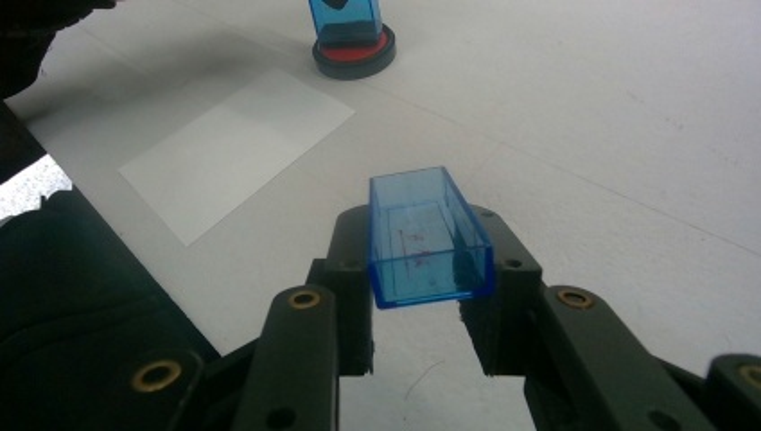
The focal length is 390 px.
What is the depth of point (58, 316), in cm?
21.8
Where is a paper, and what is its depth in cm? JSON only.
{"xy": [214, 162], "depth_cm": 27.6}
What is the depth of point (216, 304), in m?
0.210
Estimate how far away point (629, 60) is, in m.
0.280
